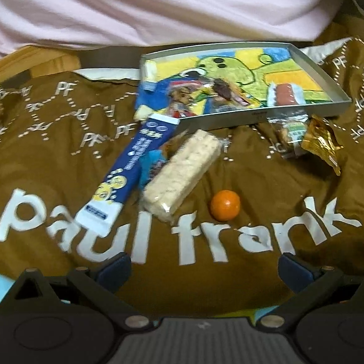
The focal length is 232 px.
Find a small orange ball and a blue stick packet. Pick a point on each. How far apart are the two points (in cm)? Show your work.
Small orange ball: at (225, 204), depth ≈ 23.7 cm
Blue stick packet: at (132, 166), depth ≈ 25.2 cm
Gap in the image plane ≈ 11.2 cm
Depth gap = 25.2 - 23.7 = 1.5 cm
Straight-line distance = sqrt(gap in the image plane^2 + depth gap^2) = sqrt(11.2^2 + 1.5^2) = 11.3 cm
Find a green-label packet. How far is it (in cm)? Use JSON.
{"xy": [291, 130], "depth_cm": 30.1}
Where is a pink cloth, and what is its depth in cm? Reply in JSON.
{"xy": [140, 10], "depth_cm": 32.9}
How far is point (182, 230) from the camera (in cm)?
23.0
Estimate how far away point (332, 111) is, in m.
0.335
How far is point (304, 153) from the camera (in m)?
0.298
